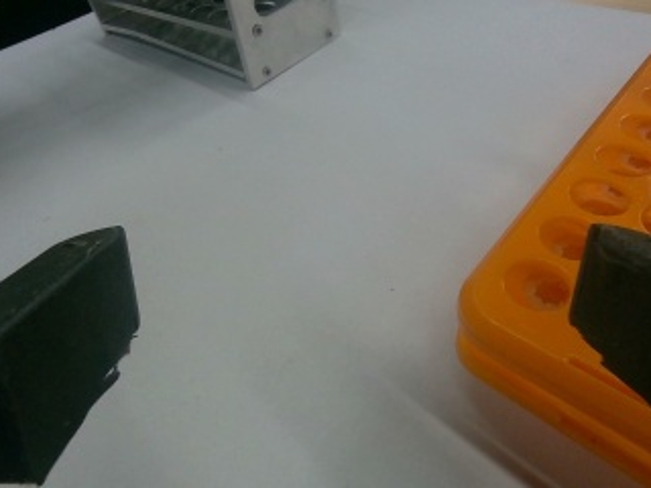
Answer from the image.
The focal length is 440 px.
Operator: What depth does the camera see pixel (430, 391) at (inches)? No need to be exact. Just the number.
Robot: 6
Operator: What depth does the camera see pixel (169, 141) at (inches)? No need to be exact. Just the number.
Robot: 12
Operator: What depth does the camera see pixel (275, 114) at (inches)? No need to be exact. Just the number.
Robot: 12
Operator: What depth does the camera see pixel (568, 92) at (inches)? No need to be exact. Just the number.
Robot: 11
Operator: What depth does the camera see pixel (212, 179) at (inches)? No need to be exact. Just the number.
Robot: 10
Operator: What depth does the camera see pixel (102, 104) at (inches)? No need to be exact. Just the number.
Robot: 14
